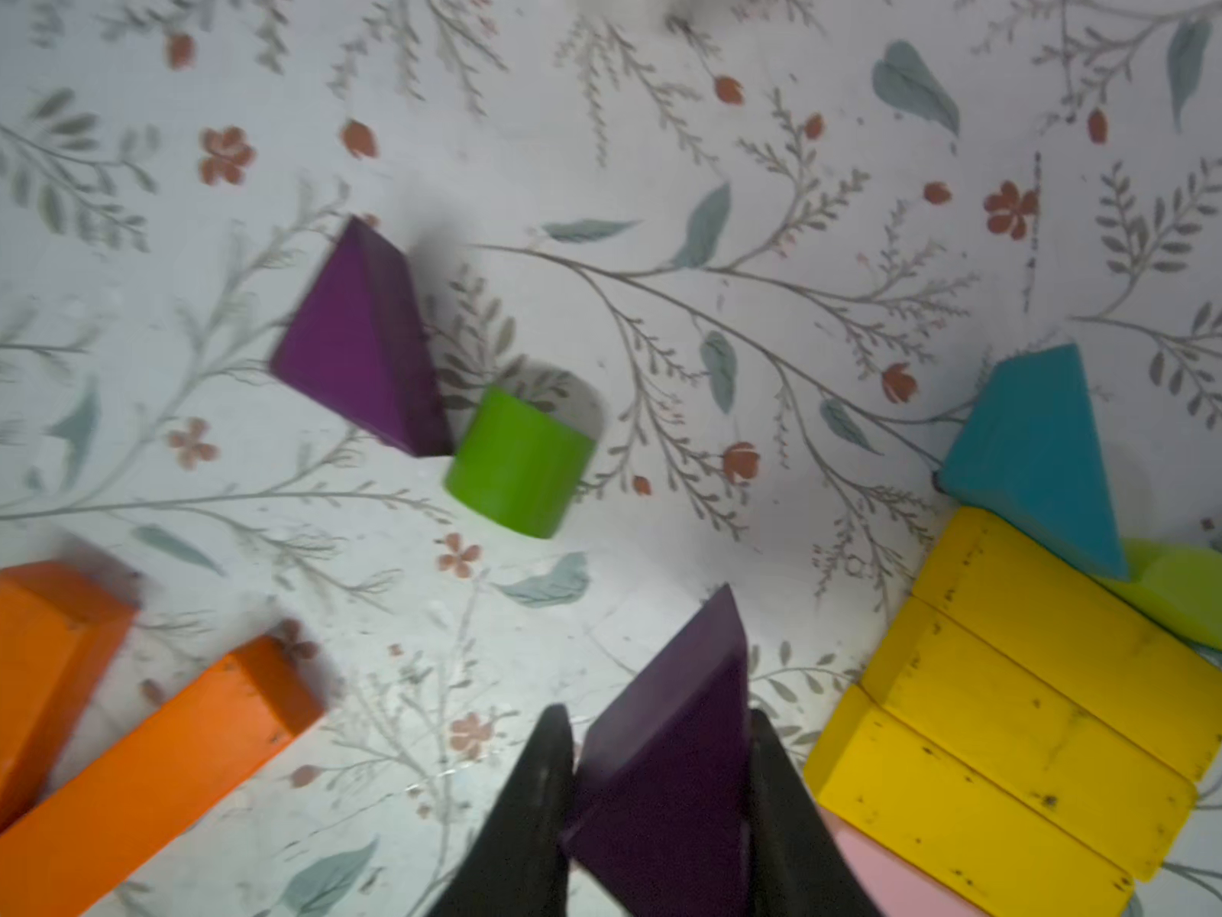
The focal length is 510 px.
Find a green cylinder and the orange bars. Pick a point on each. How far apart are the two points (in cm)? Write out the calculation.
Green cylinder: pixel (518, 460), depth ≈ 13.6 cm
Orange bars: pixel (144, 762), depth ≈ 13.8 cm
Difference in the image plane ≈ 12.6 cm
Depth difference = 13.8 − 13.6 = 0.2 cm
Straight-line distance = √(difference in the image plane² + depth difference²) = √(12.6² + 0.2²) = 12.6 cm
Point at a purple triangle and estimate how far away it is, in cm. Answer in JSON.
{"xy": [667, 777], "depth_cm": 7.8}
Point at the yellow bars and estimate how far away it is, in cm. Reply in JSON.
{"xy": [1042, 689], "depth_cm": 14.3}
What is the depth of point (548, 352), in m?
0.154
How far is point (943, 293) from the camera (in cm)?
15.7
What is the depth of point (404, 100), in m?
0.153
